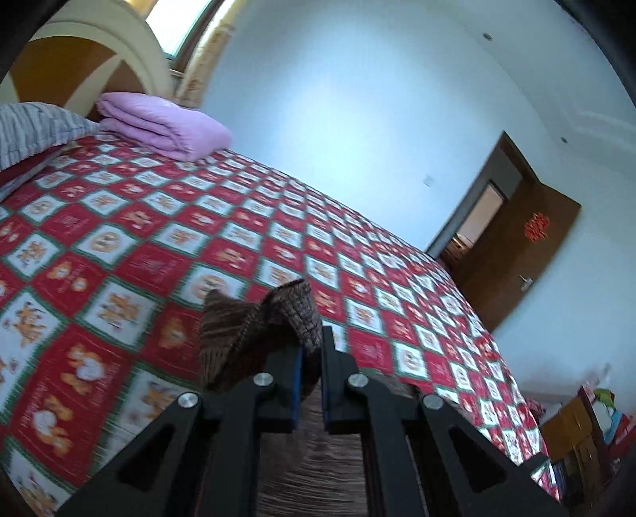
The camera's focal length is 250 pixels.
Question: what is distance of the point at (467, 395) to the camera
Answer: Approx. 41.4 cm.

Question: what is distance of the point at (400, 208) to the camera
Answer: Approx. 210.7 cm.

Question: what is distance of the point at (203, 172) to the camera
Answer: Approx. 65.9 cm.

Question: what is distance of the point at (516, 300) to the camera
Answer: Approx. 178.9 cm.

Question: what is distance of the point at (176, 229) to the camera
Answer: Approx. 38.3 cm.

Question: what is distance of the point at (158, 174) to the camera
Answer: Approx. 50.3 cm.

